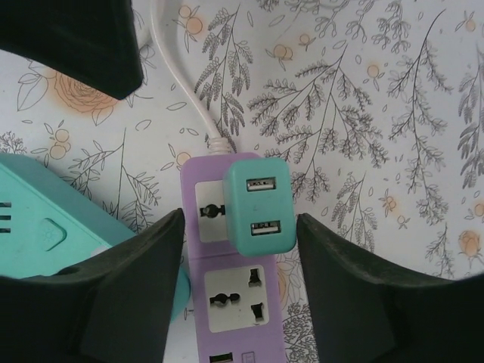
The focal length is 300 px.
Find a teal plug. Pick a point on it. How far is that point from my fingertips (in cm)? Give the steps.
Where the fingertips would meet: pixel (240, 218), depth ≈ 14.9 cm
Teal plug: pixel (257, 206), depth ≈ 12.1 cm
Ahead = object depth - fingertip depth = 12.1 - 14.9 = -2.8 cm
Right of the fingertips ≈ 0.7 cm
Down from the fingertips ≈ -0.9 cm
Straight-line distance = √(ahead² + right² + down²) = √((-2.8)² + 0.7² + (-0.9)²) = 3.0 cm
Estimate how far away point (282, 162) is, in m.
0.12
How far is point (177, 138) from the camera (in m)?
0.19
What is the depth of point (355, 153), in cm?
21.0
